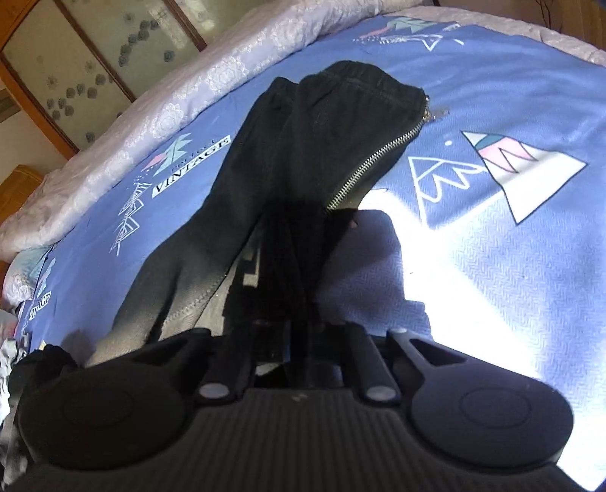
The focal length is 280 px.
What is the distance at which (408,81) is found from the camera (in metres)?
0.25

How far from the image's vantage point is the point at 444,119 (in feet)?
0.63

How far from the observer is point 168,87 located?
2.211 feet

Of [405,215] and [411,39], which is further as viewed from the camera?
[411,39]

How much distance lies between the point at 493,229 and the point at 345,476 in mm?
139

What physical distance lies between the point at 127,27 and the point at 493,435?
2.17 m

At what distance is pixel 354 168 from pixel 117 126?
1.11 meters

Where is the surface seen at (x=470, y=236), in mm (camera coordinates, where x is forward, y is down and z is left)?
(130, -3, -90)

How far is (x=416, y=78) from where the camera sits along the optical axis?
9.91 inches

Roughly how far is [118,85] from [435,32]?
1978 mm

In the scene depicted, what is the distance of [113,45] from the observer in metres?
1.23

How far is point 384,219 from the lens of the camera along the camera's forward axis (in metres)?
0.16

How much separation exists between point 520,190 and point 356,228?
0.10 meters

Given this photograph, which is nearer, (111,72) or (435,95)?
(435,95)

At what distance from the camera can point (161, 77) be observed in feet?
4.96

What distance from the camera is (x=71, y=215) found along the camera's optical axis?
66.5cm

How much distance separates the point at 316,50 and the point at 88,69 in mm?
1848

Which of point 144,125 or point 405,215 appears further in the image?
point 144,125

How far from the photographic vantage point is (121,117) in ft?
3.25

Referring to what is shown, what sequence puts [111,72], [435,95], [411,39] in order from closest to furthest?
1. [435,95]
2. [411,39]
3. [111,72]

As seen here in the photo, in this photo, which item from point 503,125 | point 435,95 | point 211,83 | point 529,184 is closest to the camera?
point 529,184

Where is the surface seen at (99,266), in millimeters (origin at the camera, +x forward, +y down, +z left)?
(338, 36, 291)

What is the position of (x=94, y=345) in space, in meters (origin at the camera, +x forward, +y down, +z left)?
(0.234, 0.114, 0.224)
